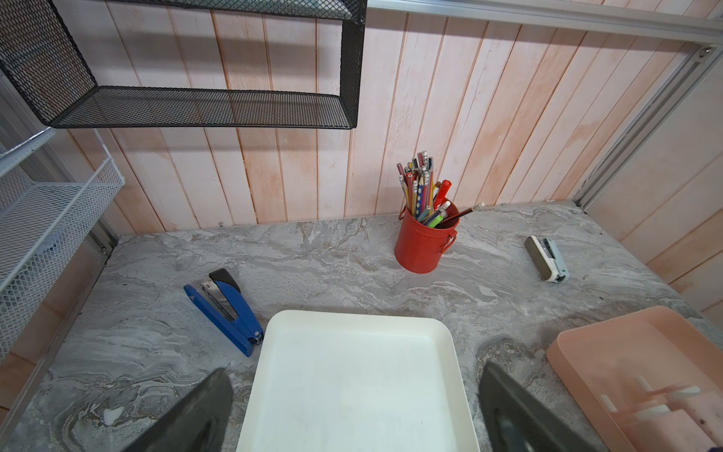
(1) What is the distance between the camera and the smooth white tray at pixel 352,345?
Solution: 382 millimeters
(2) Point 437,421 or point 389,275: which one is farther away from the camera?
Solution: point 389,275
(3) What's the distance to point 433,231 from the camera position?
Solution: 414 millimeters
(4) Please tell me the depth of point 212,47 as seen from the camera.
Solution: 361 millimeters
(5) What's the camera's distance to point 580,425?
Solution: 340 millimeters
